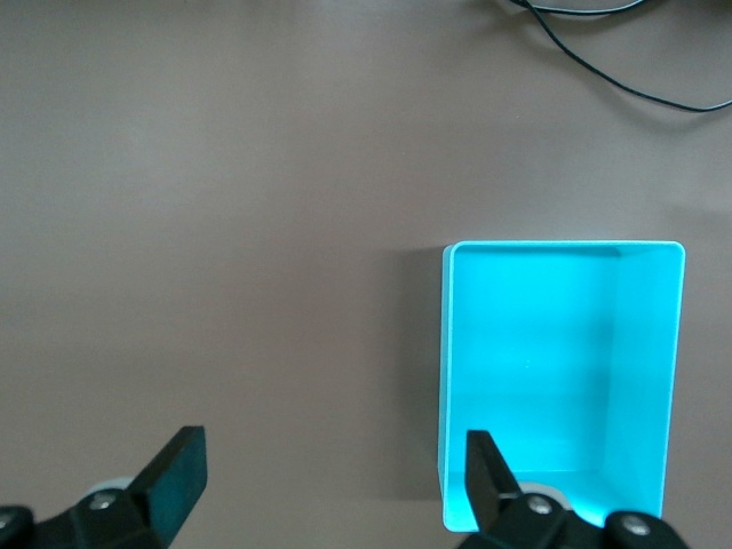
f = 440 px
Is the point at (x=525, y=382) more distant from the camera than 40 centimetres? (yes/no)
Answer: Yes.
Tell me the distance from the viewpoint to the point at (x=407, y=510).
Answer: 58.7 centimetres.
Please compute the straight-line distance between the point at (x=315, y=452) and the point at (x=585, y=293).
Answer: 40.0 centimetres.
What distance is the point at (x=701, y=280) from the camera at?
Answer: 55.0 centimetres.
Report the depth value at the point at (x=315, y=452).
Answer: 57.7 centimetres.
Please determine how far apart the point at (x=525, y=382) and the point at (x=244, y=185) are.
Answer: 42.9 centimetres.
